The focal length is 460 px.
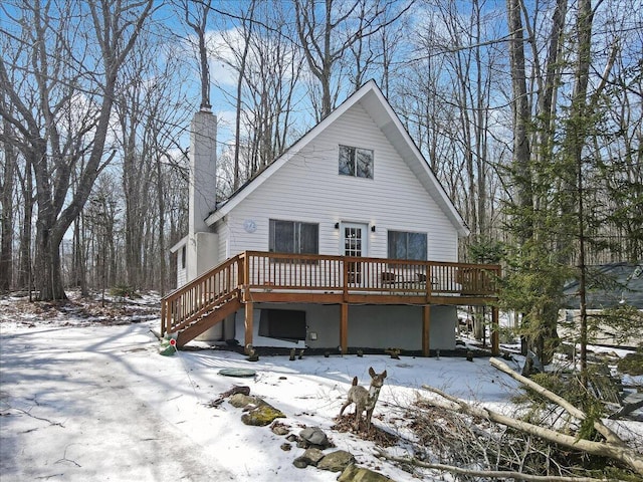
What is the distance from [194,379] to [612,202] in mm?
6601

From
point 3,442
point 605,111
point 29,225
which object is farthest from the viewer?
point 29,225

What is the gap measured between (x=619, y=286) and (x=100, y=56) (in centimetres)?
910

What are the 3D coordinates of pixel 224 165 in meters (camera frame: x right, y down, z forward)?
(-6.40, -5.01, 30.25)

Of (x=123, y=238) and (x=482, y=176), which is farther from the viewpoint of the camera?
(x=123, y=238)

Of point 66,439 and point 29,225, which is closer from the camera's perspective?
point 66,439

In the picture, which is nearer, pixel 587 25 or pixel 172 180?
pixel 587 25

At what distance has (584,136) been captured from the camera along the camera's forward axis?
5730 millimetres

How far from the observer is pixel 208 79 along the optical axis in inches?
658

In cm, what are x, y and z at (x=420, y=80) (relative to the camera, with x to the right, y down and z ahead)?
(481, -779, 2228)

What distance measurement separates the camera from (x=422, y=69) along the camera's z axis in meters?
24.4

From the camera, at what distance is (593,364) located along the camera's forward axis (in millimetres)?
5547

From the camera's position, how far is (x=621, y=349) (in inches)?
628

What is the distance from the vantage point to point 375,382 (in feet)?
17.7

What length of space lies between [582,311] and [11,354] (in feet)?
32.5

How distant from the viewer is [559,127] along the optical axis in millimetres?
5965

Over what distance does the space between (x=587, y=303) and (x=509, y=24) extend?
8.84m

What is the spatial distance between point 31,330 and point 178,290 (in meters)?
5.10

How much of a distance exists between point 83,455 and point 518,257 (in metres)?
6.18

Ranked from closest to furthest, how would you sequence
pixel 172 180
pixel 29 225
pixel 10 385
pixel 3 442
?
pixel 3 442 < pixel 10 385 < pixel 29 225 < pixel 172 180

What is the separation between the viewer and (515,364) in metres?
11.4

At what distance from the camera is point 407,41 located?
18.1m

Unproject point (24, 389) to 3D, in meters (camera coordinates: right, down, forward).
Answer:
(-4.30, 2.15, 6.64)
